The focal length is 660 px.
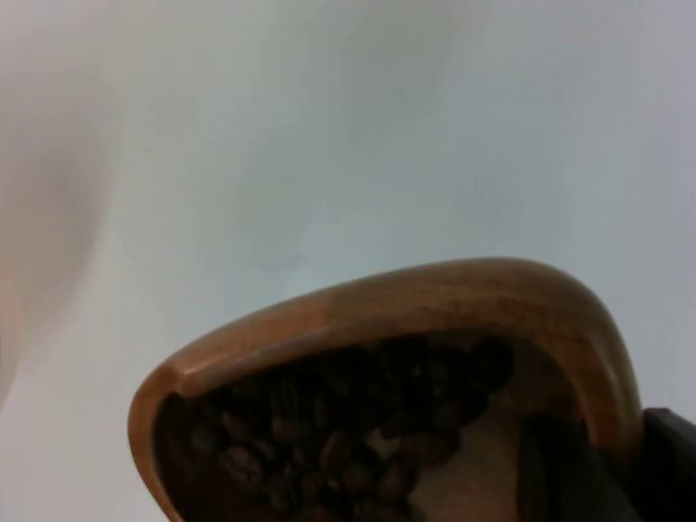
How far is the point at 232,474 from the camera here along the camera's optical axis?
12.9 cm

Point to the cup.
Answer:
(435, 315)

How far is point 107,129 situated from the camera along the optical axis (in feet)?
1.23

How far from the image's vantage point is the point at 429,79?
0.37m

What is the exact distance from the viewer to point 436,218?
1.225 ft

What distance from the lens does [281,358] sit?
0.367ft

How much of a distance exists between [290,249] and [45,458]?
0.596ft

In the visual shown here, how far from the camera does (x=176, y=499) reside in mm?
128

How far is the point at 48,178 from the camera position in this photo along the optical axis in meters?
0.37

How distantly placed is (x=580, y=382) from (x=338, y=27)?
1.027 feet

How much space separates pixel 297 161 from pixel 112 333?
14.2cm

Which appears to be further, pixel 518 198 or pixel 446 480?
pixel 518 198

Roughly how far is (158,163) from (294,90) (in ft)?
0.28

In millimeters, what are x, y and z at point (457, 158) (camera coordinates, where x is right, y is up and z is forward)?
(62, 69, 373)

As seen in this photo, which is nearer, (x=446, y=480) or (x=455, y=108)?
(x=446, y=480)

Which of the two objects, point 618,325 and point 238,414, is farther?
point 618,325

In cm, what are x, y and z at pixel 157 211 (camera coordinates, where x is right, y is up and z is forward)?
(-10.7, 3.9, 37.4)

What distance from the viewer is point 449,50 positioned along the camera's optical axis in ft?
1.22
